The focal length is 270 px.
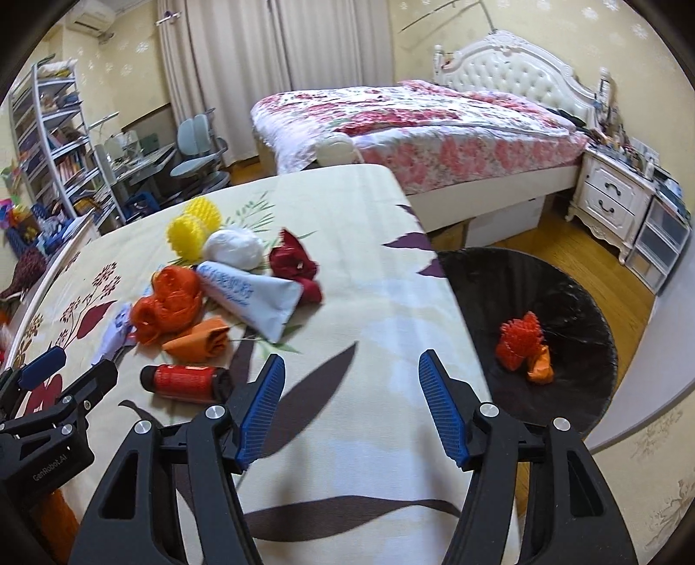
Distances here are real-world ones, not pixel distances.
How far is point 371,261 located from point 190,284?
15.0cm

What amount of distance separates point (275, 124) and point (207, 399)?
1155mm

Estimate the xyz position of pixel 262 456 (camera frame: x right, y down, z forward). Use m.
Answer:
(-0.049, 0.090, 0.121)

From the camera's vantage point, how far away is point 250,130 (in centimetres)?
230.9

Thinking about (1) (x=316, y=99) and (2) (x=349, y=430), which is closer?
(2) (x=349, y=430)

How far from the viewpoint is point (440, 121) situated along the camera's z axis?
0.690 meters

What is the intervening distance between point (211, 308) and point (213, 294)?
1.6cm

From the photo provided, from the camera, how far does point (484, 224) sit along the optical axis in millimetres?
1080

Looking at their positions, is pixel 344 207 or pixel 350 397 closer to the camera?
pixel 350 397

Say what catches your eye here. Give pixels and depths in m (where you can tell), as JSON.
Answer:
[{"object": "orange scrap", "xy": [541, 365], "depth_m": 0.279}, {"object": "red foam net", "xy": [519, 339]}]

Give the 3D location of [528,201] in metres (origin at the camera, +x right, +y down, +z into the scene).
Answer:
(0.922, -0.475, 1.100)

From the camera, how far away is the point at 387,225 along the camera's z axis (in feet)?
0.858

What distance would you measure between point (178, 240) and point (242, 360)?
0.519 ft

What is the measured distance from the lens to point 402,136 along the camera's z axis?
2.066ft

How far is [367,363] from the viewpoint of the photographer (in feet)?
0.525

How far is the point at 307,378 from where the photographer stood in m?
0.155

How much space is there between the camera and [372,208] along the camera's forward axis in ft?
0.942
